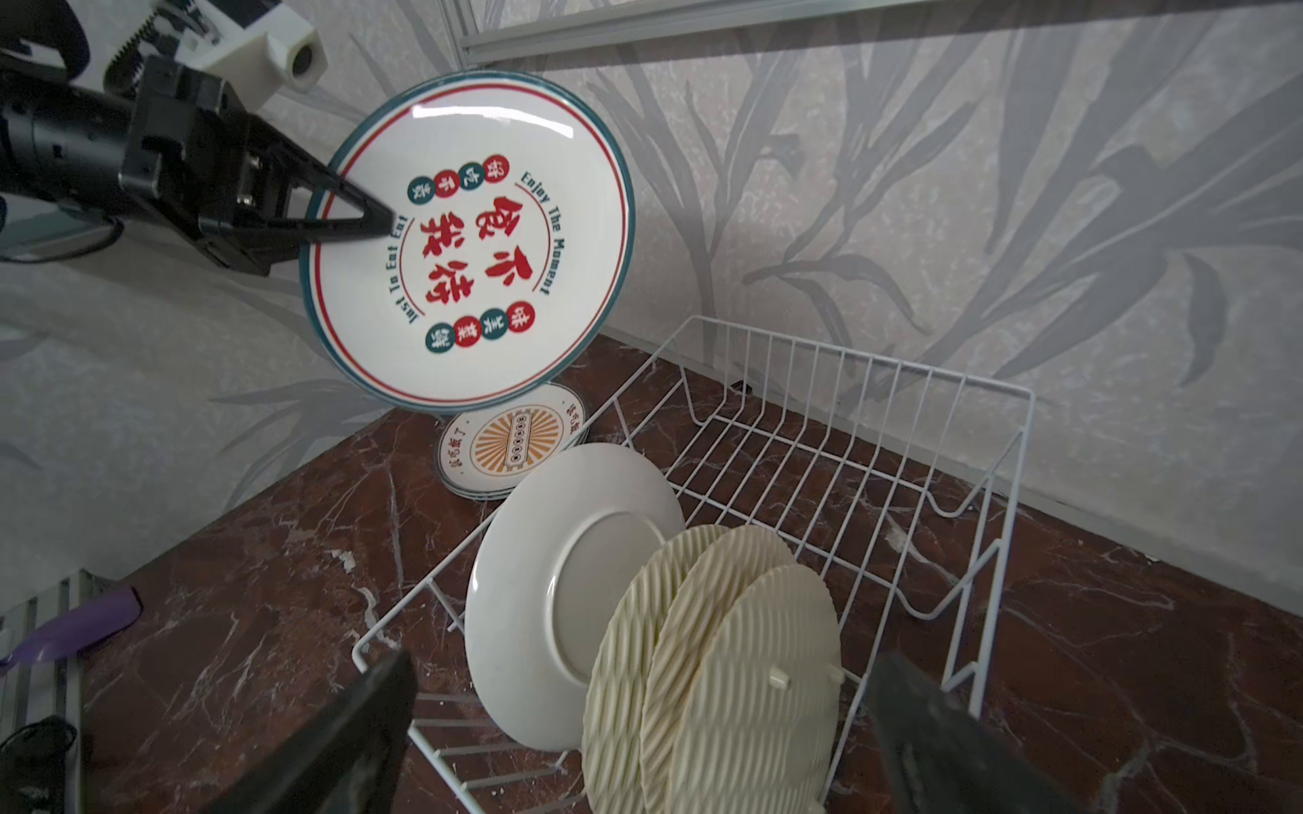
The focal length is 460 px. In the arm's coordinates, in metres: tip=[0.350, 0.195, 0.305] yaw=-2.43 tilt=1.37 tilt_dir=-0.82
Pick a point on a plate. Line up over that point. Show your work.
Plate: at (455, 309)
Where the gripper would land: below the picture
Offset right in the picture: about -0.114 m
Offset up in the picture: about 0.206 m
Picture right, in the arm's axes = (cos(yaw), sin(yaw)) = (cos(-2.43), sin(-2.43)) = (-0.757, -0.653)
Picture up, in the arm's axes = (-sin(yaw), cos(yaw)) = (0.653, -0.757)
Move = offset right * picture right + offset up * picture up = -0.114 * (-0.757, -0.653) + 0.206 * (0.653, -0.757) = (0.221, -0.081) m
Target = tip + move = (0.350, 0.195) + (0.221, -0.081) = (0.571, 0.114) m
Length of the move = sqrt(0.221^2 + (-0.081)^2) = 0.235 m
Lined up already (within 0.02 m)? 0.235 >= 0.02, so no
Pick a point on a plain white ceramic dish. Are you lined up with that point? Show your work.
Plain white ceramic dish: at (590, 515)
Where the gripper would land: below the picture
Offset right in the picture: about -0.057 m
Offset up in the picture: about 0.165 m
Picture right, in the arm's axes = (cos(yaw), sin(yaw)) = (cos(-2.43), sin(-2.43)) = (-0.757, -0.653)
Picture up, in the arm's axes = (-sin(yaw), cos(yaw)) = (0.653, -0.757)
Move = offset right * picture right + offset up * picture up = -0.057 * (-0.757, -0.653) + 0.165 * (0.653, -0.757) = (0.151, -0.088) m
Target = tip + move = (0.350, 0.195) + (0.151, -0.088) = (0.501, 0.107) m
Length of the move = sqrt(0.151^2 + (-0.088)^2) = 0.175 m
Lined up (within 0.02 m)? 0.175 >= 0.02, so no
